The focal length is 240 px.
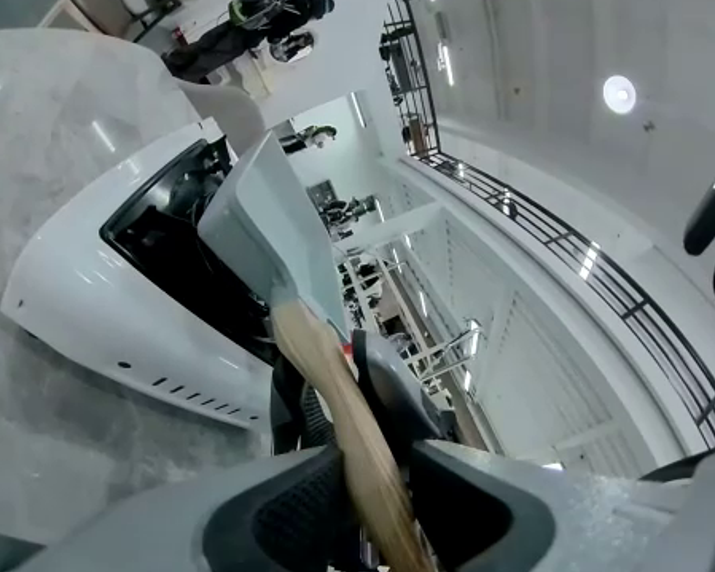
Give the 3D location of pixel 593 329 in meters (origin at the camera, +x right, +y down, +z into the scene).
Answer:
(1.830, 0.258, 1.367)

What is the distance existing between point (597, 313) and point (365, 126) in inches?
193.37

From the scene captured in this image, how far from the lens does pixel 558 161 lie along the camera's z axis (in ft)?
10.973

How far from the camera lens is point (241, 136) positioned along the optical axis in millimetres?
663

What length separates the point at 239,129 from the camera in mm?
655

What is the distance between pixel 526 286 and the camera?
1.898 m

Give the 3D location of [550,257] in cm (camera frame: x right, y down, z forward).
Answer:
(177.5, -33.4, 187.9)

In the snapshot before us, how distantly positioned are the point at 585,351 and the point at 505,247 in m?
1.284

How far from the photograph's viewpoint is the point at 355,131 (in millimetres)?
4627

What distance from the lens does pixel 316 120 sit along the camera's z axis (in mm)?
4303

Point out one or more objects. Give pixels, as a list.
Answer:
- handle (352, 421)

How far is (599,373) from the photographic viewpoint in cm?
116.7

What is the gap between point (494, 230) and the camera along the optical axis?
2.467m
